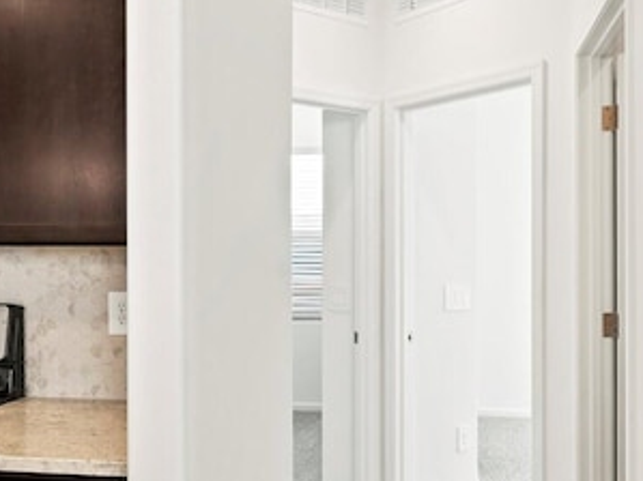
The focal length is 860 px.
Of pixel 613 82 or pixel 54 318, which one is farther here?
pixel 613 82

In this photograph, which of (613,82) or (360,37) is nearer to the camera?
(613,82)

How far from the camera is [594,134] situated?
3.15m

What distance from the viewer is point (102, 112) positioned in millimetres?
2131

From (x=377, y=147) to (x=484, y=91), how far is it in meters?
0.66

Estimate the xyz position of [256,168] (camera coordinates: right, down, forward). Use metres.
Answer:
(-0.17, -0.19, 2.25)

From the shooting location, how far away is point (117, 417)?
2.17m

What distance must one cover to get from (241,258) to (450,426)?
9.20 feet

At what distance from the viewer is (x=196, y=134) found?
173 cm

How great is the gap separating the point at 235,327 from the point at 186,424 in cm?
40

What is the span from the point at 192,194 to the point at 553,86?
2121 mm

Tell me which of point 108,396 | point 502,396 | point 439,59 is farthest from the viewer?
point 502,396

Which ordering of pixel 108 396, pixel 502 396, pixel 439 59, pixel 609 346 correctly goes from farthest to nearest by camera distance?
pixel 502 396 → pixel 439 59 → pixel 609 346 → pixel 108 396

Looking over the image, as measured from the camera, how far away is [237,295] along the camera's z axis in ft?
6.63

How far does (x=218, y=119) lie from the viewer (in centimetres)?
189

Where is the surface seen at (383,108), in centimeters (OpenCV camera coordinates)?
(30, -63, 418)

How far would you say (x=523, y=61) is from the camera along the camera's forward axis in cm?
352

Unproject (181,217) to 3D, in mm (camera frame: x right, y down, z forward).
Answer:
(-265, -41, 1637)

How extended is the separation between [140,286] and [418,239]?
2882 mm

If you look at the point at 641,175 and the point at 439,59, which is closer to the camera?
the point at 641,175

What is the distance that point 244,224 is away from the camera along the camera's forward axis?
2097mm

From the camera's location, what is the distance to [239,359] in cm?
202

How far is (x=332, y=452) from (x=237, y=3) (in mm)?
3039
